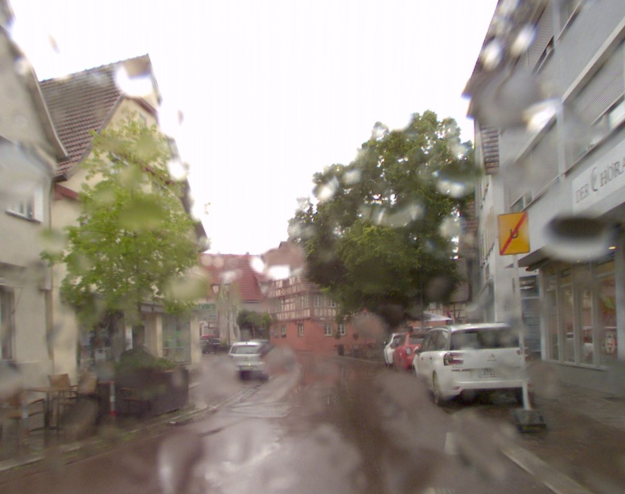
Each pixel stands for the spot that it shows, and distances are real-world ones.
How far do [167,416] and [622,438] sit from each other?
24.5 ft

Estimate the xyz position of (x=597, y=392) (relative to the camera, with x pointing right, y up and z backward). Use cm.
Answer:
(574, -302, -1134)

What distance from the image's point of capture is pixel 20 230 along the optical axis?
477 inches

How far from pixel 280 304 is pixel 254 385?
3728cm

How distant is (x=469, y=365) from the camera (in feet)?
33.5

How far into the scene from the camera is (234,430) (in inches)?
323

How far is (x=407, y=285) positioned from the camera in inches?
1032

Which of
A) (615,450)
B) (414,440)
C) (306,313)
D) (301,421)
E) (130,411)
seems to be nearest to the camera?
(615,450)

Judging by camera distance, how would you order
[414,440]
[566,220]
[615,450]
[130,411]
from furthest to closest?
[566,220] > [130,411] > [414,440] > [615,450]

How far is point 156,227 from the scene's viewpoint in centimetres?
1093

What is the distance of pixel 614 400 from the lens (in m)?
10.1

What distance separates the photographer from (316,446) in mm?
6900

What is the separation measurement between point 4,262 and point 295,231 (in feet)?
68.3

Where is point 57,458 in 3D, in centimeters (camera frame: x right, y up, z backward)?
(-365, -294, -666)

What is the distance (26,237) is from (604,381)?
13707 mm

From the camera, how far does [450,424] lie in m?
8.43

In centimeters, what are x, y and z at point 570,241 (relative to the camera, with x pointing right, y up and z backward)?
(563, 0, -1289)

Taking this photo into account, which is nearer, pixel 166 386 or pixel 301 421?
pixel 301 421

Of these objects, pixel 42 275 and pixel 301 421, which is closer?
pixel 301 421

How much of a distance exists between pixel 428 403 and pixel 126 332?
11.1m

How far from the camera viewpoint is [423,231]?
28421mm

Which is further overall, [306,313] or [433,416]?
[306,313]

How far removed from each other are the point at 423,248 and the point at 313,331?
950 inches
